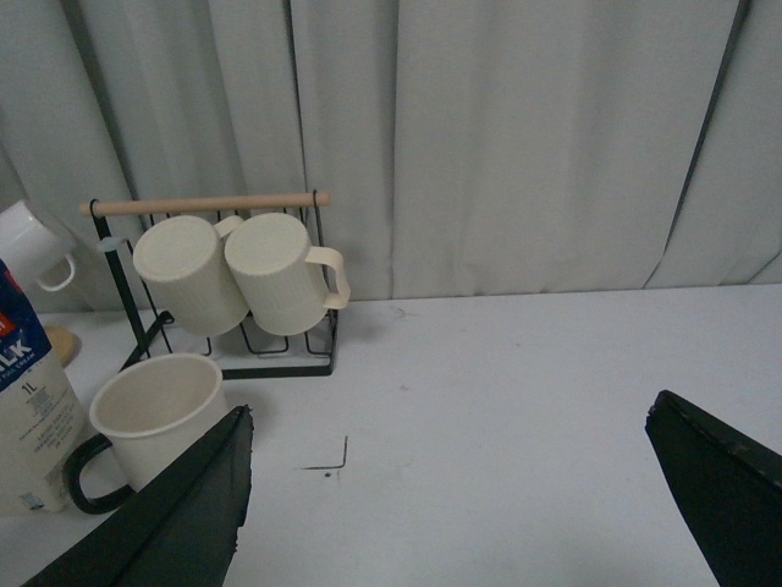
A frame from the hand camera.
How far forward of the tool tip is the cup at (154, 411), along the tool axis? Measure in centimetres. 23.3 centimetres
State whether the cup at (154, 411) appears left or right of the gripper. left
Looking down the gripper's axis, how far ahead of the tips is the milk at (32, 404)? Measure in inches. 7.6 inches
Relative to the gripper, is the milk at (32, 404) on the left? yes
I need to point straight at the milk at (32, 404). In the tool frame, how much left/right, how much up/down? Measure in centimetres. 27.5 centimetres to the left, 17.7 centimetres down
